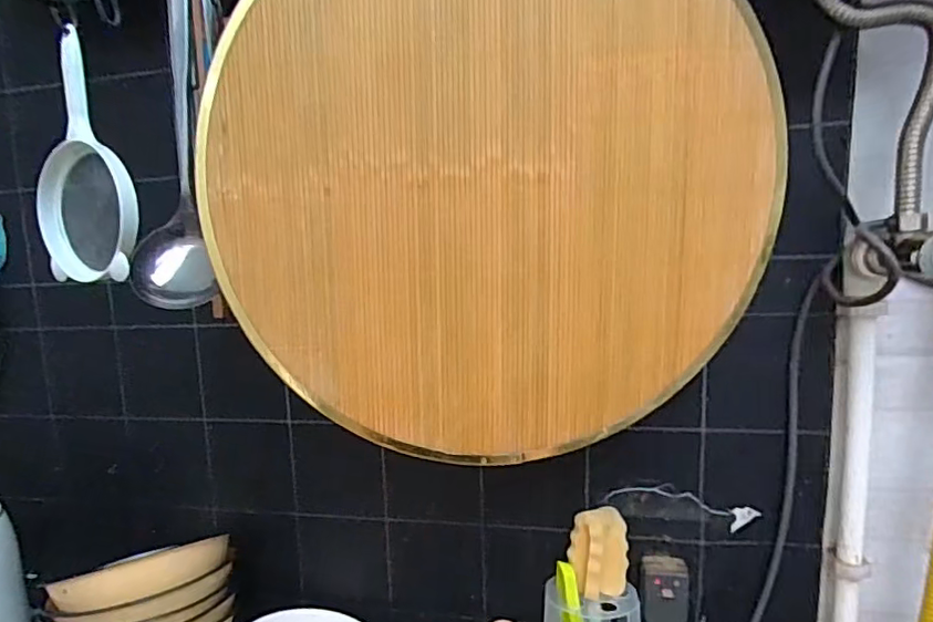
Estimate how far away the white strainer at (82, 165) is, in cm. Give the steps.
Opposite edges: (72, 24), (71, 281)
True span ≈ 23.3 cm
Span in the image = √((72 − 71)² + (281 − 24)²) = 257 px
Focal length ≈ 620 px
Depth = focal length × true span ÷ span in the image = 620 × 23.3 ÷ 257 = 56.2 cm
